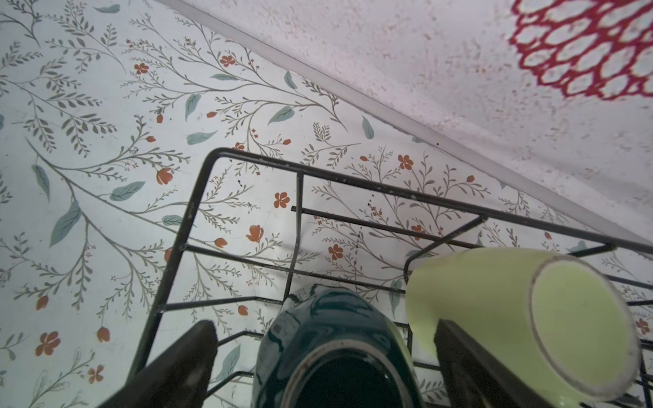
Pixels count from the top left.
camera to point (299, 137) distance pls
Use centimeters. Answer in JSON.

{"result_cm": 26.3}

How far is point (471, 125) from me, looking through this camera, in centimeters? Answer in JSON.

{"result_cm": 29.2}

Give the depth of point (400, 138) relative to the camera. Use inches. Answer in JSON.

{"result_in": 11.0}

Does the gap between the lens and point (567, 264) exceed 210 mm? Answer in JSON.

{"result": false}

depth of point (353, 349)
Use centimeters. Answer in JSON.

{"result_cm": 8.7}

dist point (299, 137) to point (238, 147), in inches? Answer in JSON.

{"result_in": 2.6}

